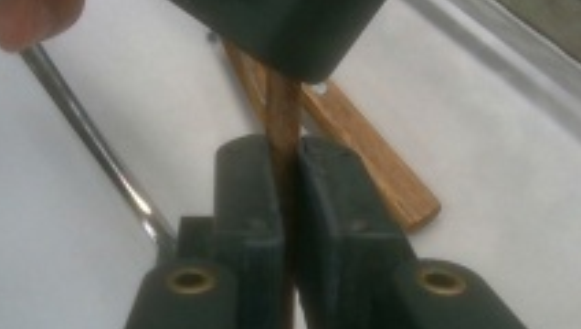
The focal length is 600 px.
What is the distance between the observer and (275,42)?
0.087 metres

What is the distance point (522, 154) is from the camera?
0.225 m

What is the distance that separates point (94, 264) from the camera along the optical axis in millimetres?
215

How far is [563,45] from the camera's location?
236 mm

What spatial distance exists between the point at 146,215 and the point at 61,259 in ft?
0.117

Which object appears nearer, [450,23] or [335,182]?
[335,182]

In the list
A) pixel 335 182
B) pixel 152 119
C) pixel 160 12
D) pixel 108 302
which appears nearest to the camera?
pixel 335 182

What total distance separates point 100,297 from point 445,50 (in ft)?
0.536

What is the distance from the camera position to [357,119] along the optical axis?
22.0 cm

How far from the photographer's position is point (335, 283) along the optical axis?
0.072 m

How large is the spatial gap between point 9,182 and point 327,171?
0.187 meters

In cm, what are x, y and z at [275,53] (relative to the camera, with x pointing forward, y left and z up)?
(8.8, 0.2, 1.6)

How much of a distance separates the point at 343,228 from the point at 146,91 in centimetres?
18.8

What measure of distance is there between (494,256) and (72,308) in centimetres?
14.8

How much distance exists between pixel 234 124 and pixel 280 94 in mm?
148

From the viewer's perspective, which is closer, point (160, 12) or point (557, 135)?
point (557, 135)

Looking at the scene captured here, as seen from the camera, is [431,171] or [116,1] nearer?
[431,171]

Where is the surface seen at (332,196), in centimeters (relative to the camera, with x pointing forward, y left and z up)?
(7.8, -0.5, -0.4)

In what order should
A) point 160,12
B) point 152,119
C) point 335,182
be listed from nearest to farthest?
point 335,182 < point 152,119 < point 160,12

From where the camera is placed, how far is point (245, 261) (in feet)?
0.221

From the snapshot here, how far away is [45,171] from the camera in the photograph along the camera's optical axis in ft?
0.757

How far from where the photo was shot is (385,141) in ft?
0.714

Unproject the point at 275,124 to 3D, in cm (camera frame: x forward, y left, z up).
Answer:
(8.9, 0.2, 0.6)
